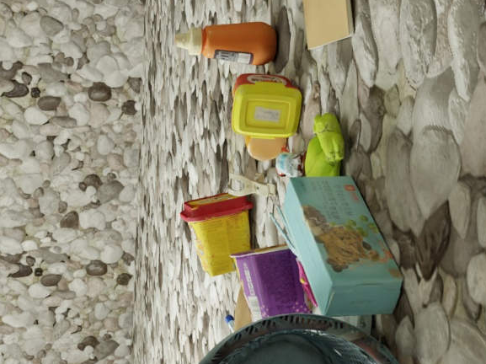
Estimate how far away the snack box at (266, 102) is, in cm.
106.0
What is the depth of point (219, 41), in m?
1.117
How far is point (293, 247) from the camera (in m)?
0.868
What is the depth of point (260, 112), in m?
1.119
